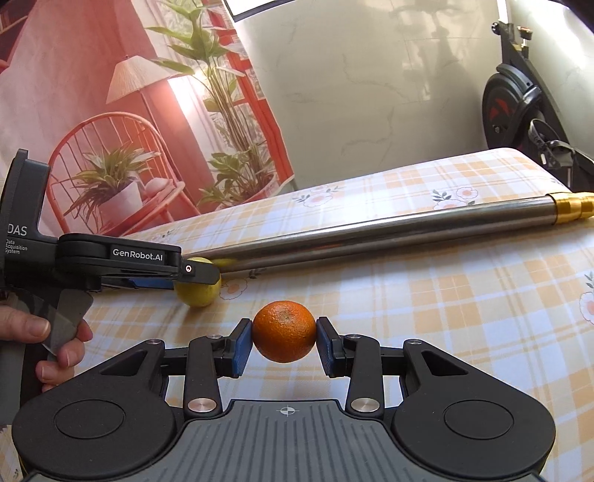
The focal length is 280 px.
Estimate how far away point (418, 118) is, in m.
1.060
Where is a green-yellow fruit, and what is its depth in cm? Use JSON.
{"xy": [196, 295], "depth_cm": 24.4}
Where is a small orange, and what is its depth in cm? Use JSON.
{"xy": [283, 328], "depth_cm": 12.5}
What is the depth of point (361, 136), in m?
1.173
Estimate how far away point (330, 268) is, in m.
0.245
